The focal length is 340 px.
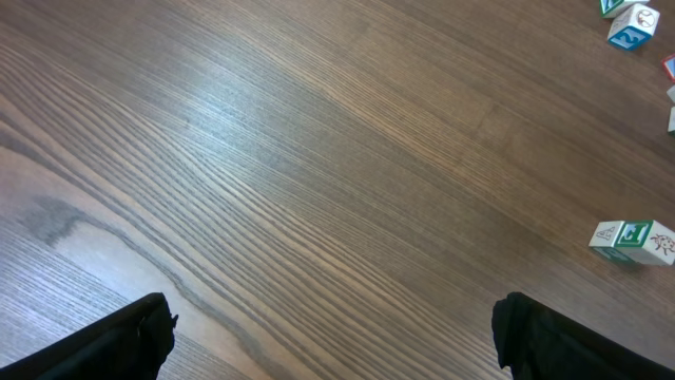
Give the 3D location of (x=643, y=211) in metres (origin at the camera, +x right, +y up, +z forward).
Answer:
(0.330, -0.022, 0.366)

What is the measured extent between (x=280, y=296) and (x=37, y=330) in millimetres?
218

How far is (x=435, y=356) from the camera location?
327mm

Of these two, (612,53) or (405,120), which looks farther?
(612,53)

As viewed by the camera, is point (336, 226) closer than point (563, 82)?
Yes

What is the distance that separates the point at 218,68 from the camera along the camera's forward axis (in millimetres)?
359

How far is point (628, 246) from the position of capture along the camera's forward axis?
12.33 inches

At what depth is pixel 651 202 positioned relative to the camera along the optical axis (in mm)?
369

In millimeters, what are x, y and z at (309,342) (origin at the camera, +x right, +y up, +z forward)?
(-28, -142, 321)

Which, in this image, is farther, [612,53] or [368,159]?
[612,53]

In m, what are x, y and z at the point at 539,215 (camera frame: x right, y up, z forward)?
(0.210, -0.026, 0.357)

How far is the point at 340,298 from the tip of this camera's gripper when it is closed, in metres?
0.244

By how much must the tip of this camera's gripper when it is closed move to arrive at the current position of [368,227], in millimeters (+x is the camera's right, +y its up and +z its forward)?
(30, -3, 247)

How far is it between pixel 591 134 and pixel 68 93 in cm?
55.8

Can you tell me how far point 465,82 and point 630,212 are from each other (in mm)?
225

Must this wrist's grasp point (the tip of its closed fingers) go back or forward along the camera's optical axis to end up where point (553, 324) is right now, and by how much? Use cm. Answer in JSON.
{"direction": "back", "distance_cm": 1.9}

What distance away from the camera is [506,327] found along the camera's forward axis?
0.096 meters

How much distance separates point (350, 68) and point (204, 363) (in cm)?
32.7

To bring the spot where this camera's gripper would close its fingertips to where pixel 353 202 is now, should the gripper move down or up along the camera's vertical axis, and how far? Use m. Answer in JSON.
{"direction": "up", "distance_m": 0.022}

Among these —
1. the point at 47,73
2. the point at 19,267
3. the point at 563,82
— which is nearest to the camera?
the point at 19,267

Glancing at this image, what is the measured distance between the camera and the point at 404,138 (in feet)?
1.184

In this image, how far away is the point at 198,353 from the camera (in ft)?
1.025

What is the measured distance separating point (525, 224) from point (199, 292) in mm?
333

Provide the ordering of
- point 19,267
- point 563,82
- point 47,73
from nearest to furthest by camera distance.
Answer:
point 19,267 → point 47,73 → point 563,82

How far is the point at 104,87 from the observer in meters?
0.347

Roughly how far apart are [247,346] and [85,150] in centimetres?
24.8

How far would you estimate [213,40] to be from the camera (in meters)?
0.364
